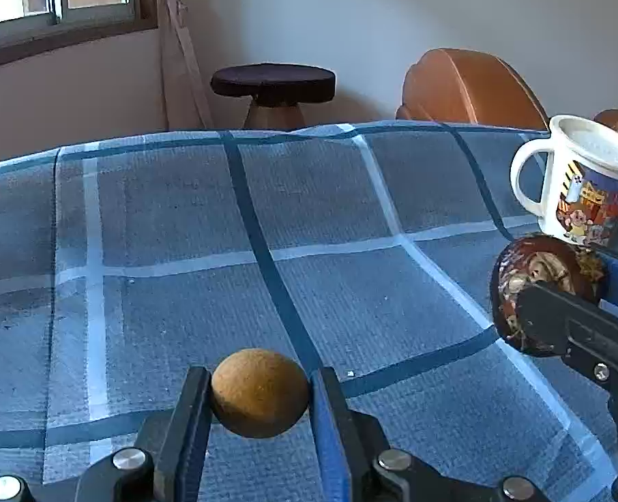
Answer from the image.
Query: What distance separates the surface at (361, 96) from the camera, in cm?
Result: around 235.9 centimeters
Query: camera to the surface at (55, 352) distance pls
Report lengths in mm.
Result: around 185 millimeters
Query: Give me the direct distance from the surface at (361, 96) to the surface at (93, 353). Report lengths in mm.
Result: around 2417 millimeters
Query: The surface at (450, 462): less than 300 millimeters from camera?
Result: yes
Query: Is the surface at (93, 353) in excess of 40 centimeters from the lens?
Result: no
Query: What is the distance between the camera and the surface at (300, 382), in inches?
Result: around 4.3 inches
